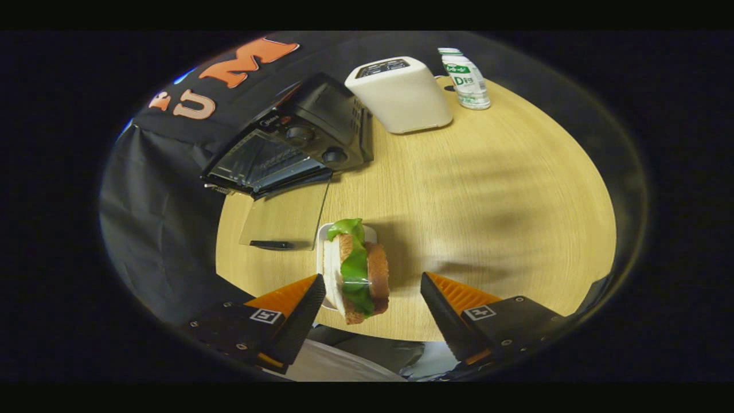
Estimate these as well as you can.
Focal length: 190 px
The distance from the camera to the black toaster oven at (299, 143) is 22.2 cm.
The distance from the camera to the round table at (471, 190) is 22.2 cm.
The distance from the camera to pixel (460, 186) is 23.1 cm.
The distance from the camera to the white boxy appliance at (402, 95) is 21.8 cm.
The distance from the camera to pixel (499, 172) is 20.8 cm.
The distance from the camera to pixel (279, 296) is 10.1 cm.
